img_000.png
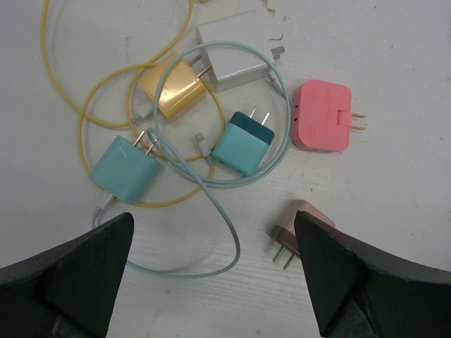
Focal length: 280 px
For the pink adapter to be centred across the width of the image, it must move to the left.
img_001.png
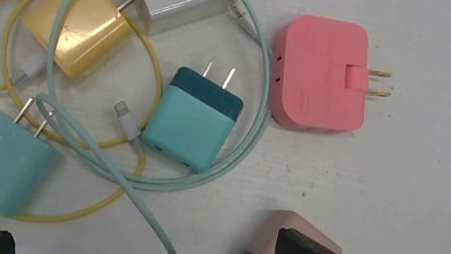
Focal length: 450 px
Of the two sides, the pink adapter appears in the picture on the right.
